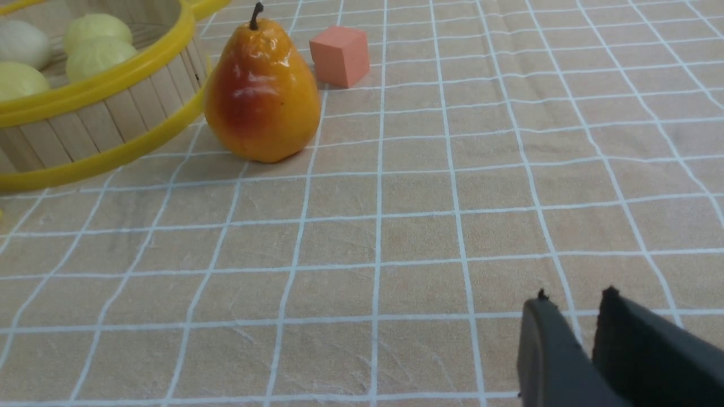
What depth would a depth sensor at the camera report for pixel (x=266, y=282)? ~0.29 meters
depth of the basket ~0.34 meters
